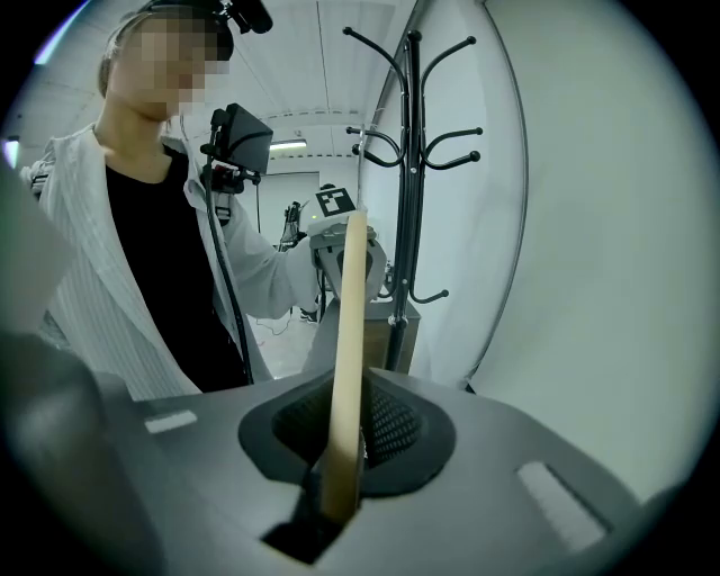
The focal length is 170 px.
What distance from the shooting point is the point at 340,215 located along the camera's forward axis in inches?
9.88

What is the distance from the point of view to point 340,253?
0.261 meters

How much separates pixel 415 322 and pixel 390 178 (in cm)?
149.2

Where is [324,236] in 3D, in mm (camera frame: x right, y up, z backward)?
(-56, 79, -262)

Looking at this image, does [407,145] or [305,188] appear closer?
[407,145]

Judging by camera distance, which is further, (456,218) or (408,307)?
(408,307)

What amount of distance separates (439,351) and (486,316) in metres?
0.367

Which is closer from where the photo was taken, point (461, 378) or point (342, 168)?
point (461, 378)

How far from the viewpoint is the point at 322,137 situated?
2.608m

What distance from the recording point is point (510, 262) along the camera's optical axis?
0.427 m

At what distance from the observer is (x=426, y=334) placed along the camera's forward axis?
94.8 cm

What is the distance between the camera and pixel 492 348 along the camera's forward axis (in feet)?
1.634

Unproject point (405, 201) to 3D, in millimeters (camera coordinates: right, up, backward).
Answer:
(102, 187, -347)

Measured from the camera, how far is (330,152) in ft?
10.939

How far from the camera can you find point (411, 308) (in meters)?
1.004

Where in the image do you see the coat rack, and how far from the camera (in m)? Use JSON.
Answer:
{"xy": [411, 169], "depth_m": 0.308}

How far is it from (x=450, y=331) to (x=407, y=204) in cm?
62.8

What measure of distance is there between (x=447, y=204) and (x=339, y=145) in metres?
3.549
